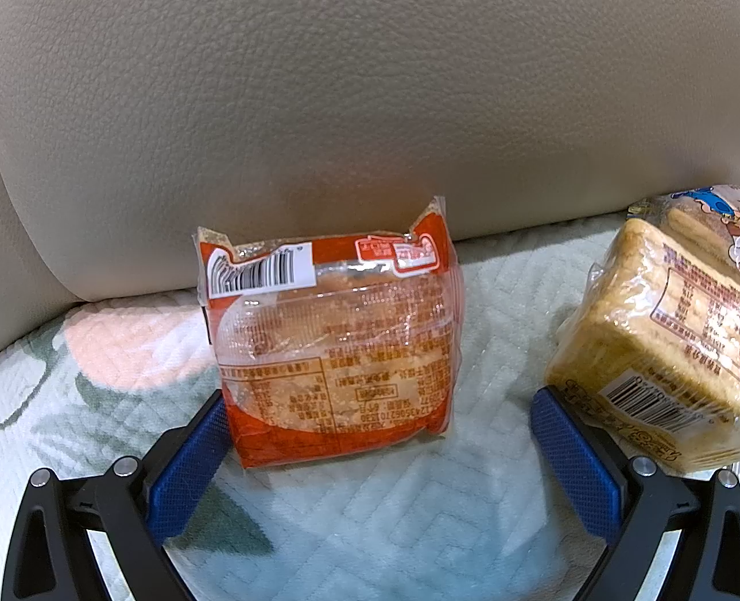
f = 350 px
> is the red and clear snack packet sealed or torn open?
it looks sealed, with the snack still inside the wrapper.
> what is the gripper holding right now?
it doesn't seem to be holding anything; its jaws are open in front of the red packet.
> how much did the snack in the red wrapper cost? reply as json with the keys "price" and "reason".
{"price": null, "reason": "can't tell what it cost from the photo"}
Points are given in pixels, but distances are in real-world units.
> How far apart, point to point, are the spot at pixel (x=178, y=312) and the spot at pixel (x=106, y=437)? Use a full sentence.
The real-world distance between the spot at pixel (x=178, y=312) and the spot at pixel (x=106, y=437) is approximately 59 millimeters.
